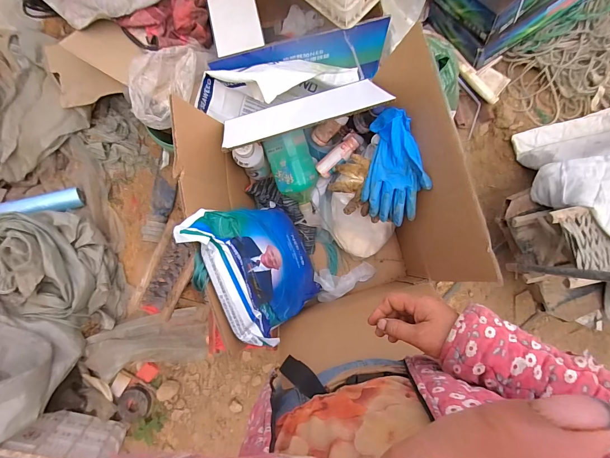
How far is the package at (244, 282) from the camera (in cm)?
65.3
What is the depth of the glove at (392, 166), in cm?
62.9
